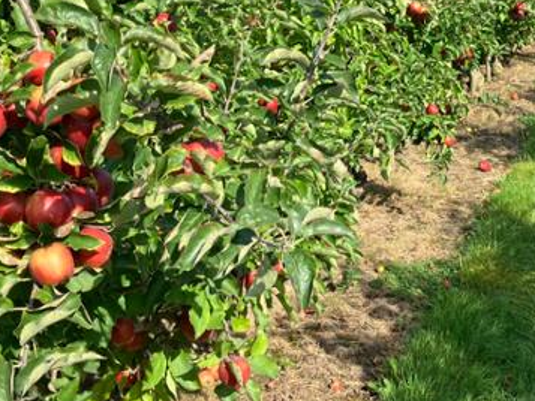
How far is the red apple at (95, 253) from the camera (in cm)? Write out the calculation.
Endpoints: (96, 226), (96, 269)
Physical size ≈ 10.0 cm
Size in the image = 269 − 226 = 43 px
Focal length ≈ 750 px
Distance = focal length × physical size ÷ size in the image = 750 × 10.0 ÷ 43 = 174.4 cm
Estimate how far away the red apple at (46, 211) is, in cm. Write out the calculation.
Endpoints: (23, 210), (74, 210)
Physical size ≈ 11.2 cm
Size in the image = 74 − 23 = 51 px
Distance = focal length × physical size ÷ size in the image = 750 × 11.2 ÷ 51 = 164.7 cm
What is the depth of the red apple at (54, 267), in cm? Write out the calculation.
Endpoints: (27, 265), (75, 264)
Physical size ≈ 10.6 cm
Size in the image = √((75 − 27)² + (265 − 264)²) = 48 px
Distance = focal length × physical size ÷ size in the image = 750 × 10.6 ÷ 48 = 165.6 cm
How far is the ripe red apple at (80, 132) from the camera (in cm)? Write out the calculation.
Endpoints: (79, 109), (79, 151)
Physical size ≈ 8.9 cm
Size in the image = 151 − 109 = 42 px
Distance = focal length × physical size ÷ size in the image = 750 × 8.9 ÷ 42 = 158.9 cm
